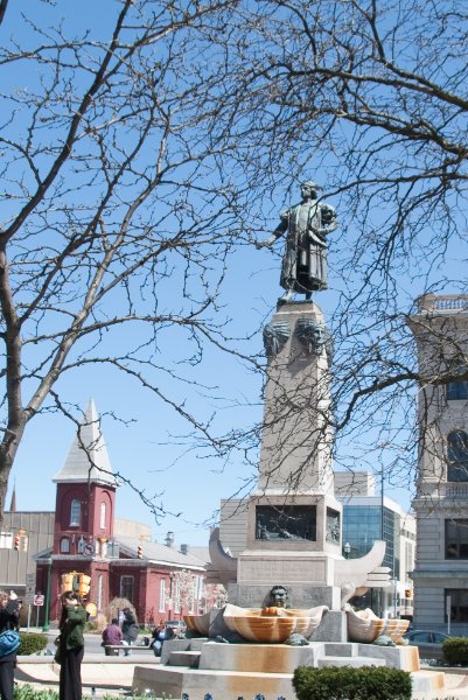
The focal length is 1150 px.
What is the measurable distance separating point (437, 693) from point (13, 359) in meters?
11.3

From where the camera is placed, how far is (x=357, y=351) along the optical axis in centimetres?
965

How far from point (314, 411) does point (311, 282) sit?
399 inches

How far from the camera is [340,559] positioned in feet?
64.1

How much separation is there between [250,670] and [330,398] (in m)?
8.06

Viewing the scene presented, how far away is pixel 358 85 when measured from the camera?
923cm

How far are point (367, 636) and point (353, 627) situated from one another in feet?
0.85

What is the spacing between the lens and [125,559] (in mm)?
79312

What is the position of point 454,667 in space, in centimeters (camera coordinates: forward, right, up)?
(2661, 511, -737)

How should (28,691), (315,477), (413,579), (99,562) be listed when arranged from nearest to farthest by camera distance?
1. (28,691)
2. (315,477)
3. (413,579)
4. (99,562)

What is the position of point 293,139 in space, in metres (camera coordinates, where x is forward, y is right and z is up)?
(9.08, 0.47, 1.67)

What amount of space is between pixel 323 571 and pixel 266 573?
983 mm

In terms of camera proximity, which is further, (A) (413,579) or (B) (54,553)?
(B) (54,553)

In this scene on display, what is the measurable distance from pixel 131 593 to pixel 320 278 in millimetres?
62449

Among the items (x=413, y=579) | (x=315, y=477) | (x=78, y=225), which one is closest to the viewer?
(x=78, y=225)

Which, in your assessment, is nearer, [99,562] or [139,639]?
[139,639]

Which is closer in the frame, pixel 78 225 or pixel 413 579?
pixel 78 225

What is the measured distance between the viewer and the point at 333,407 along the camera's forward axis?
9.85 meters

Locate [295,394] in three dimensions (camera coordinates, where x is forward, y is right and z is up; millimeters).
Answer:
(9820, 529, -384)

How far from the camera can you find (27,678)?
1959cm

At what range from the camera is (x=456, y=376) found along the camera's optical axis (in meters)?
9.17

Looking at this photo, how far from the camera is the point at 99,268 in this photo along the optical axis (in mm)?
9461

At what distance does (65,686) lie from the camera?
1195 cm
